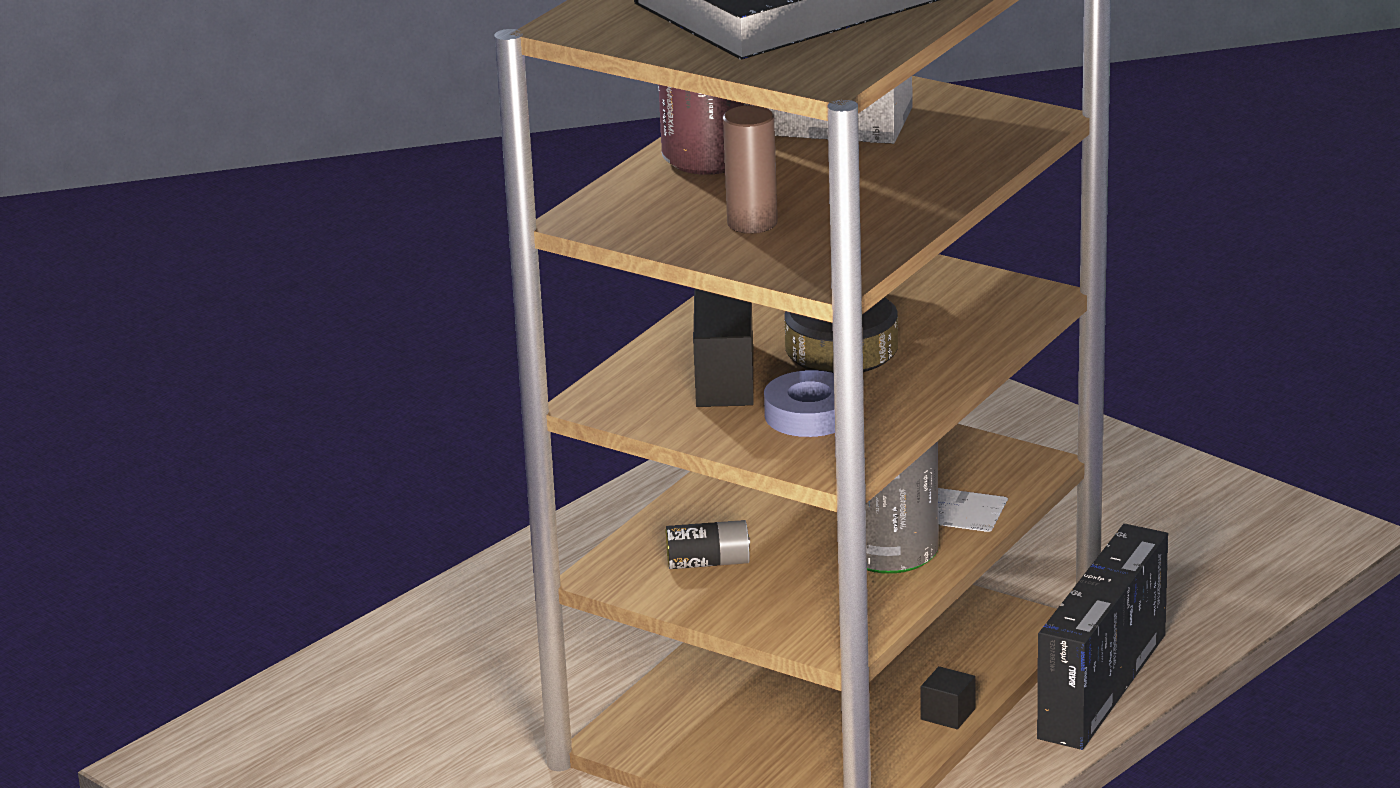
What's the distance from my viewpoint to the cylinder at <750, 169>?
Answer: 242 centimeters
Find the depth of the spot at pixel <718, 723>.
Answer: 270 centimeters
Compute the norm of the vector from the box at <1101, 636> to the battery at <707, 544>.
Answer: 32 centimeters
Tell me how far into the scene the battery at <707, 544> sits, measured from the camera.
Answer: 260 centimeters
Distance of the spot at pixel <788, 95> relative to the cylinder at <750, 169>?
Answer: 14 centimeters
